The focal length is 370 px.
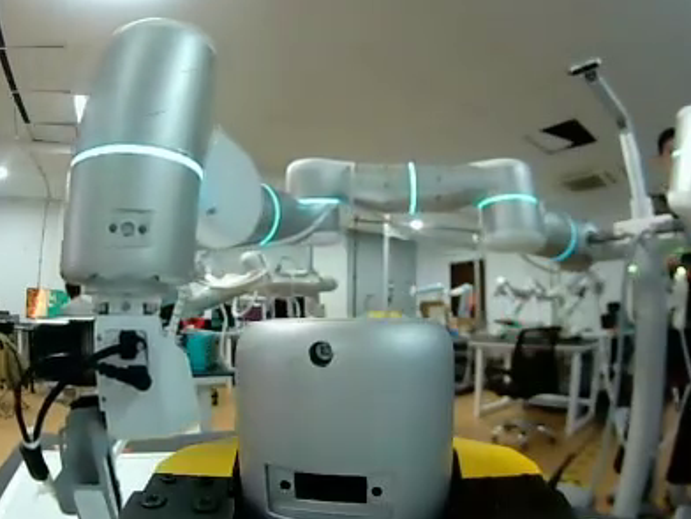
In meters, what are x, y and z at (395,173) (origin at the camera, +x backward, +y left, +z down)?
(-0.706, -0.096, -0.166)

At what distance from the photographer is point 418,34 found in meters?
1.93

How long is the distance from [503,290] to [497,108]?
1.81 m

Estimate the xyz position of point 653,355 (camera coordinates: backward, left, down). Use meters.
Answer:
(-0.709, -0.807, 0.239)

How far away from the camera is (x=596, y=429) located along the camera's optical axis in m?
2.26

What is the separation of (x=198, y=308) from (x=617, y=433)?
2877mm

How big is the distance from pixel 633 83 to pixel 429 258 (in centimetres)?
407.6

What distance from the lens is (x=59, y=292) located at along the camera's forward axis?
3.46 m

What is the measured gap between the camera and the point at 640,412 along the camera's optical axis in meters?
0.71

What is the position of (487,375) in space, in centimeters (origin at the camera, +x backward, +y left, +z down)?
(-345.4, -143.4, 115.7)

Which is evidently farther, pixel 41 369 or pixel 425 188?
pixel 425 188

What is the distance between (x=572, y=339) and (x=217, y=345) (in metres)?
2.66

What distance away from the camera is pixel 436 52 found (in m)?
2.07

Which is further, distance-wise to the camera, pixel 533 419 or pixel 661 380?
pixel 533 419

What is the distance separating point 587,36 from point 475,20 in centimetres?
71.6

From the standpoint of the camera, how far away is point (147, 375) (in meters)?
0.18

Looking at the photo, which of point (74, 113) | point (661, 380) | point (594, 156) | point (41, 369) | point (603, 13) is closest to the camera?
point (41, 369)

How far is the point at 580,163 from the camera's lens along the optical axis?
11.050 feet

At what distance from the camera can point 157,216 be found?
0.20m

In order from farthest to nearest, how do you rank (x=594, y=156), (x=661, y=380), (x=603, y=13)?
1. (x=594, y=156)
2. (x=603, y=13)
3. (x=661, y=380)

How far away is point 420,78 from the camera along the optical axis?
2390 mm

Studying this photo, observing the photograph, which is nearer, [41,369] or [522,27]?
[41,369]

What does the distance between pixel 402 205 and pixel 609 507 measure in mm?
1879
